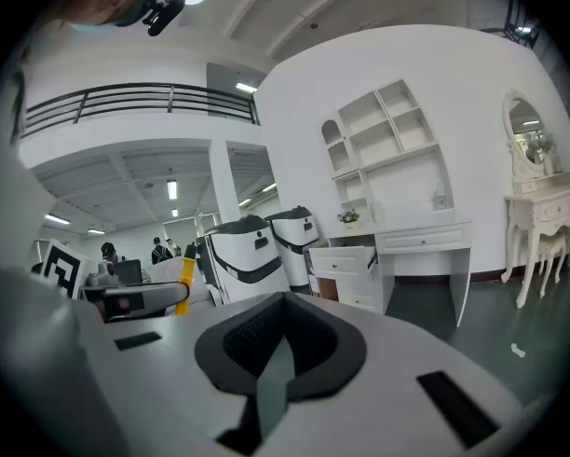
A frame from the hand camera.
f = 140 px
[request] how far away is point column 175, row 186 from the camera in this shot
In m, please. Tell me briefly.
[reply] Somewhere near 2.56 meters.
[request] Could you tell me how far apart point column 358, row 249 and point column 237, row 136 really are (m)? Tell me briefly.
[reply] Close to 2.39 meters.
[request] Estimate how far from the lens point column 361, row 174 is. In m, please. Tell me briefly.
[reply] I'd say 1.16 meters.
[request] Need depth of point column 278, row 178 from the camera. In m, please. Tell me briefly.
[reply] Looks like 2.30 meters.
